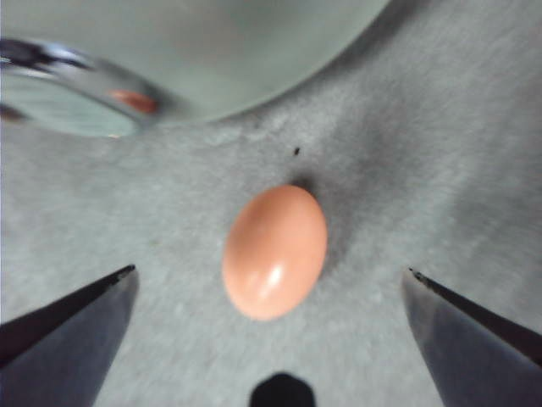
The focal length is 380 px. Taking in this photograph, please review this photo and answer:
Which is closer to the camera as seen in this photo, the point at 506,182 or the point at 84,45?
the point at 84,45

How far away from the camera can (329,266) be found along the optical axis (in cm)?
18.0

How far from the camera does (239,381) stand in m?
0.188

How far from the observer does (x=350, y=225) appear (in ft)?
0.586

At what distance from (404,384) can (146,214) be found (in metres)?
0.149

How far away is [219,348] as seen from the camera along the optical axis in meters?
0.190

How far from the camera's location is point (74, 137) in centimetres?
20.7

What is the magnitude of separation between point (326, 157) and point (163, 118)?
0.081 meters

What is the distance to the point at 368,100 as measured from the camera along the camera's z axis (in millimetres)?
178

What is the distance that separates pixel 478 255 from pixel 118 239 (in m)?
0.174

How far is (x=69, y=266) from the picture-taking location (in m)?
0.207

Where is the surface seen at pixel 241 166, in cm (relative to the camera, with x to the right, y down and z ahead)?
(-1.8, -1.8, 18.9)

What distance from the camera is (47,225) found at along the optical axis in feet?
0.688

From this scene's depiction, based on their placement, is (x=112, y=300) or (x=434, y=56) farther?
(x=434, y=56)

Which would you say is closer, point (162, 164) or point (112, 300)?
point (112, 300)

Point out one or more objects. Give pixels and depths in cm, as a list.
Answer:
- pot (254, 52): 10.9 cm
- egg (276, 251): 14.9 cm
- grey tabletop (441, 153): 17.1 cm

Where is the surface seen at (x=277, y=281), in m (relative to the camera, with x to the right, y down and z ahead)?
(0.000, 0.031, 0.150)

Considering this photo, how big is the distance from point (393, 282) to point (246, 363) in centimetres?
8.1
